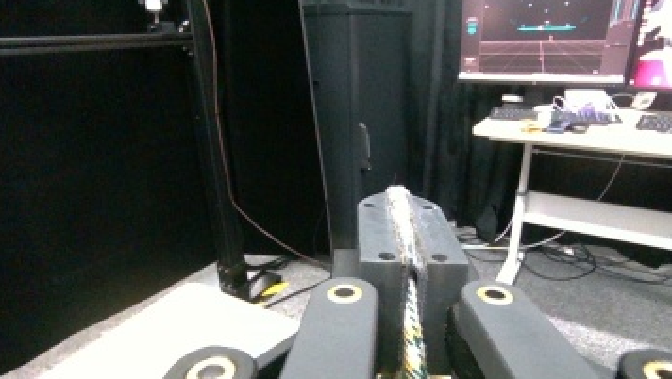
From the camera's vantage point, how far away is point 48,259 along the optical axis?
1319mm

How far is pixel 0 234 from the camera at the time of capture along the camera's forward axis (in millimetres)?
1211

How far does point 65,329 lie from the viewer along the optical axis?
1.409m

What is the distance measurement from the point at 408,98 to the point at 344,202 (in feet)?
2.181

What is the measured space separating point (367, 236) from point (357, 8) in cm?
149.2

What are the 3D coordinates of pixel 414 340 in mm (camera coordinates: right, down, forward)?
(15, 29, 77)

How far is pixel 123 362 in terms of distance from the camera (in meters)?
0.630

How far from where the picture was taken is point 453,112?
201.1cm

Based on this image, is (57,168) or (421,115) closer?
(57,168)

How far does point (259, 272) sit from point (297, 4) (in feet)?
3.641

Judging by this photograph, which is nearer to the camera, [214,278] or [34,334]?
[34,334]

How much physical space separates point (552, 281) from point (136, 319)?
1.624 meters

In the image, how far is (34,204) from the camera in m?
1.258

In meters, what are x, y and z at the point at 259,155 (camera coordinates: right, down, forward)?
(-0.299, -0.133, 1.643)

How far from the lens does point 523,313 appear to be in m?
0.063

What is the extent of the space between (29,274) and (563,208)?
1.927 metres

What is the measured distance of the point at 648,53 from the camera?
4.480 feet

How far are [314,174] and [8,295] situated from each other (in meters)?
1.026

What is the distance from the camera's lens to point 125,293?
1549mm

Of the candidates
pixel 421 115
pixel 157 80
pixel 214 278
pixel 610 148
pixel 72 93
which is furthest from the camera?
pixel 421 115

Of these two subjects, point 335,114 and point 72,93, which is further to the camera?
point 335,114

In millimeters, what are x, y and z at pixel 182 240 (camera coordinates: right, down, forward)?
(-620, 208, 1691)

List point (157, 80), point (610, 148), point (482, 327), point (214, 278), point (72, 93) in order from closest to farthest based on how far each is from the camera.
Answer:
point (482, 327), point (610, 148), point (72, 93), point (157, 80), point (214, 278)
